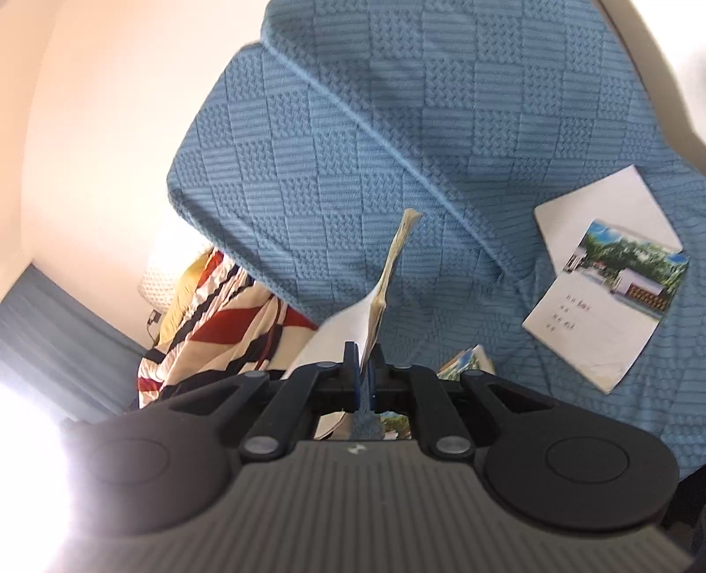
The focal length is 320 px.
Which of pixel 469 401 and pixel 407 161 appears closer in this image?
pixel 469 401

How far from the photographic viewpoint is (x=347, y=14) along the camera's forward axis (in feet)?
0.934

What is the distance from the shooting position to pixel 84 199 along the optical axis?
1.591 meters

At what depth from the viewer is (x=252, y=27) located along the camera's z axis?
1.062 metres

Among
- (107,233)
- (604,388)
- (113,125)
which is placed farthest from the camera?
(107,233)

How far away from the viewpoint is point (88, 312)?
2246 mm

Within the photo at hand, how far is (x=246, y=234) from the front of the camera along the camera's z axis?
53.9 cm

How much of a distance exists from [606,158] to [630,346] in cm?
26.5

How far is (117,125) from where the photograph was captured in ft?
4.271

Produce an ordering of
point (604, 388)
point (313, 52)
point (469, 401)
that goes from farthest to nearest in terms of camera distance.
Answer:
point (313, 52), point (604, 388), point (469, 401)

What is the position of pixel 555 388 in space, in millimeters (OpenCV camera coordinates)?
(230, 134, 316)

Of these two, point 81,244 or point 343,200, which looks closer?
point 343,200

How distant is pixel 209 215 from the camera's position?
0.526m

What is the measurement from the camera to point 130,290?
6.951 feet

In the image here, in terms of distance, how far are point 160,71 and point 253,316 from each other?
1.369 metres

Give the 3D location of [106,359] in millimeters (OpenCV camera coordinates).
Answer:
(-2285, 765, 2233)

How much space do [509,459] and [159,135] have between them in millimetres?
1841

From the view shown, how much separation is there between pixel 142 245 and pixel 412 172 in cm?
209.6

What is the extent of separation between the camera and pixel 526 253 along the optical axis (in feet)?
1.459

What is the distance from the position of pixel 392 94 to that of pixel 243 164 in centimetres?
25.0

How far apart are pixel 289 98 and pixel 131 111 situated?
1555 millimetres

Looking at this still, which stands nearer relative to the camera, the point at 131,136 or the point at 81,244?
the point at 131,136

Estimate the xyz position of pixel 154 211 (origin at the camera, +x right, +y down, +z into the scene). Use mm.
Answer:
(-1223, -376, 1655)
